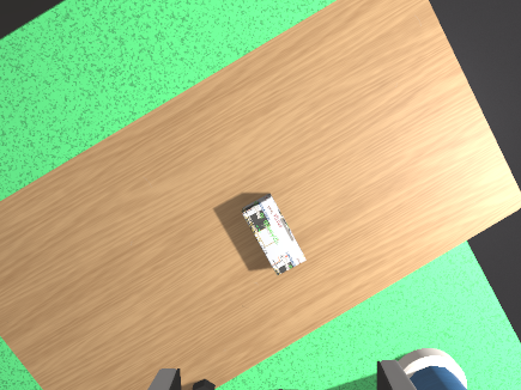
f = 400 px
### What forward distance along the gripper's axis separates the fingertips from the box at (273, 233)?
It's 0.258 m.

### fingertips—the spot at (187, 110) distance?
Estimated at 0.319 m.

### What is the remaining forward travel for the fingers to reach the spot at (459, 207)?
0.296 m from the fingertips.

